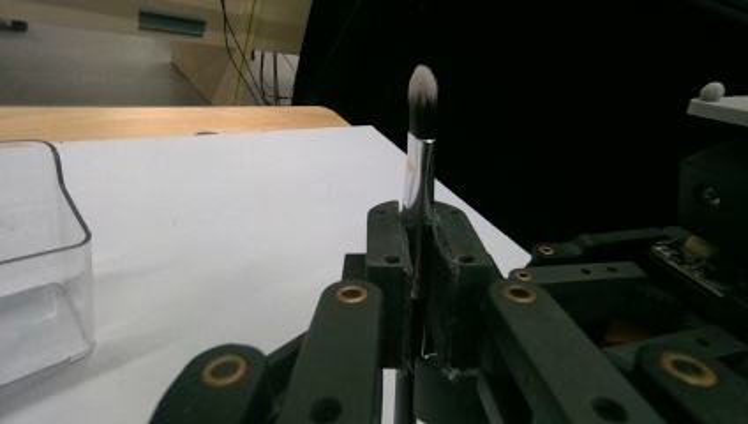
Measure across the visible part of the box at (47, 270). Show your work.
Real size ≈ 11.4 cm
Endpoints: (47, 143), (47, 368)
Size in pixels = 368 - 143 = 225 px
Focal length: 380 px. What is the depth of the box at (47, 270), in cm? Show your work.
Distance from the camera = focal length · real size / size in pixels = 380 · 11.4 / 225 = 19.3 cm
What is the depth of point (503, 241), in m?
0.49
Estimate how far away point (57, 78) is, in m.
1.45
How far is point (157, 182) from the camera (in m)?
0.33
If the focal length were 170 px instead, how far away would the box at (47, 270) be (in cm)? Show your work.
Distance from the camera = focal length · real size / size in pixels = 170 · 11.4 / 225 = 8.6 cm
